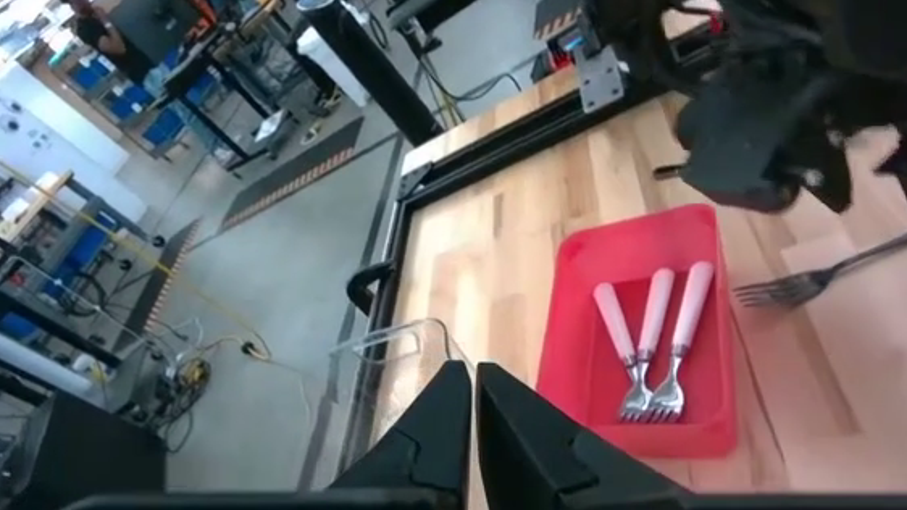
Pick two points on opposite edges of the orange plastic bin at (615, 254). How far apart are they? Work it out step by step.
Real size ≈ 12.7 cm
Opposite edges: (546, 330), (730, 330)
Size in pixels = 730 − 546 = 184 px
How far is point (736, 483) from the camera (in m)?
0.330
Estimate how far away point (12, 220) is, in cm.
376.4
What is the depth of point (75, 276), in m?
3.855
